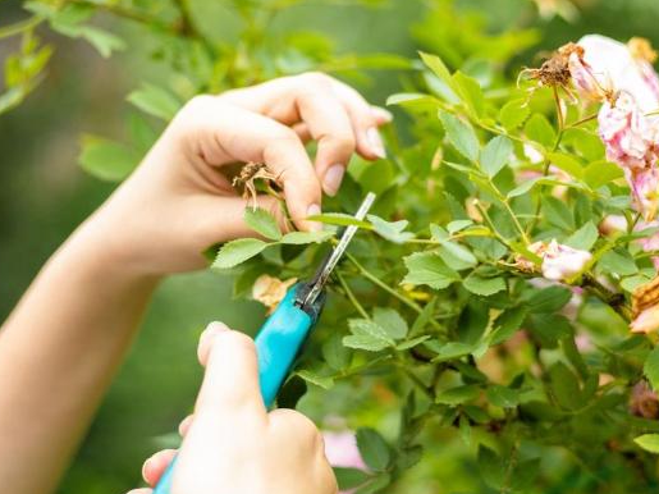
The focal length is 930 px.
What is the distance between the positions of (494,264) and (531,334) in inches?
5.4

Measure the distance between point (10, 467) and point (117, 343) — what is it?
0.13m

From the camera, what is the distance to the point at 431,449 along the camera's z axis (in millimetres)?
931

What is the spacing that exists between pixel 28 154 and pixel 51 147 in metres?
0.10

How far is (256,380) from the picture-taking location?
445 mm

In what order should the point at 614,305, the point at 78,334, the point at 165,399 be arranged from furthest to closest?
1. the point at 165,399
2. the point at 78,334
3. the point at 614,305

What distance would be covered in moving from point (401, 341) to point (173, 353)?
2616 millimetres

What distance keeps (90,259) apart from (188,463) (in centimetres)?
33

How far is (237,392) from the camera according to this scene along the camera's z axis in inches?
17.0

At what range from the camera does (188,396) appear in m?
3.02

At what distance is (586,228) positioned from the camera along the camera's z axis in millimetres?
446

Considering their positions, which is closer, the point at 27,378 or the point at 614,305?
the point at 614,305

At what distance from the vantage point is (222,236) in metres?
0.61

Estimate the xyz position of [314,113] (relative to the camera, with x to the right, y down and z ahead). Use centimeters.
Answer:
(-1, -8, 59)

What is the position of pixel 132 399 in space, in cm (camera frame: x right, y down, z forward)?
(-63, 49, 304)

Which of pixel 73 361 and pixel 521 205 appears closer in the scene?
pixel 521 205

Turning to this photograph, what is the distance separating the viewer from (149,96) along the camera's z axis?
28.2 inches

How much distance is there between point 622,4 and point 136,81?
6.84 ft

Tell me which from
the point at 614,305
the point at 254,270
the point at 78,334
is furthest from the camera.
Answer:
the point at 78,334

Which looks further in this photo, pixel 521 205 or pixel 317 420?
pixel 317 420

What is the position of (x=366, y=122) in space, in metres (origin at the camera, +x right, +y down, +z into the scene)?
(0.02, -0.08, 0.59)

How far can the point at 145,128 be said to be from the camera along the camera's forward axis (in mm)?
775

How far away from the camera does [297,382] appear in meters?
0.52
